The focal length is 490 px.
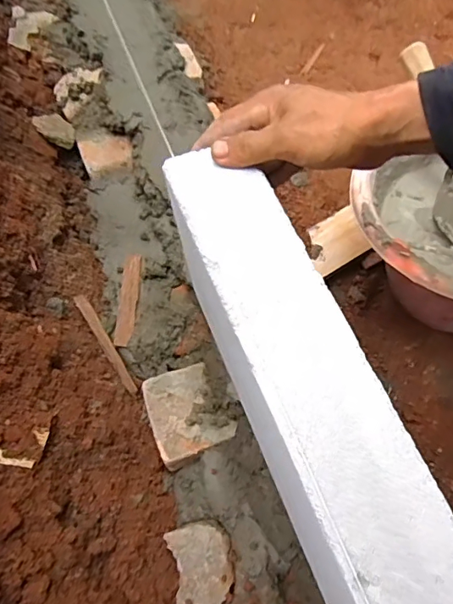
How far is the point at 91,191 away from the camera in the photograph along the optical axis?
2.444ft

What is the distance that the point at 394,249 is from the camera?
498 mm

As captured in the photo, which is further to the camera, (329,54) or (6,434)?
(329,54)

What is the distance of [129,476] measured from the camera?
0.532 meters

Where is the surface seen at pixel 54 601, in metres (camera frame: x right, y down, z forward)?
(-0.141, 0.250, 0.407)

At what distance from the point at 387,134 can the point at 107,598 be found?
0.458 m

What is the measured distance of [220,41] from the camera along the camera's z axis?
0.979 metres

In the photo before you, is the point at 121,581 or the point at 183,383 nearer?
the point at 121,581

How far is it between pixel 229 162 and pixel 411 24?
0.752 meters

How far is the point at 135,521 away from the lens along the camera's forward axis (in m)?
0.504

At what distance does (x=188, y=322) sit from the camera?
0.612 metres

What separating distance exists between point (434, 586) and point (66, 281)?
513 millimetres

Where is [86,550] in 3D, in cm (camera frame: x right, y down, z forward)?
(-12.8, 23.2, 45.6)

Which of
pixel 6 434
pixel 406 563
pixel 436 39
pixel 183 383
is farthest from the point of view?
pixel 436 39

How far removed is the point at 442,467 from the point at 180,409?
0.322 m

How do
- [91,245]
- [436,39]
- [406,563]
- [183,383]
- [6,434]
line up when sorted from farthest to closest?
1. [436,39]
2. [91,245]
3. [183,383]
4. [6,434]
5. [406,563]

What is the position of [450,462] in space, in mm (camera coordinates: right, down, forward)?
(272, 195, 554)

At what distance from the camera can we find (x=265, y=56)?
0.958m

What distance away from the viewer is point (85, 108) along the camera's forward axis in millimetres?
831

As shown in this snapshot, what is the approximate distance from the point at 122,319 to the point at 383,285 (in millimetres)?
362

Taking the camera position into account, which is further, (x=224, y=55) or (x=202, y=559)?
(x=224, y=55)

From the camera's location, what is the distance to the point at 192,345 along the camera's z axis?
0.605 meters

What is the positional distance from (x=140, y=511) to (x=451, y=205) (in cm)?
51.4
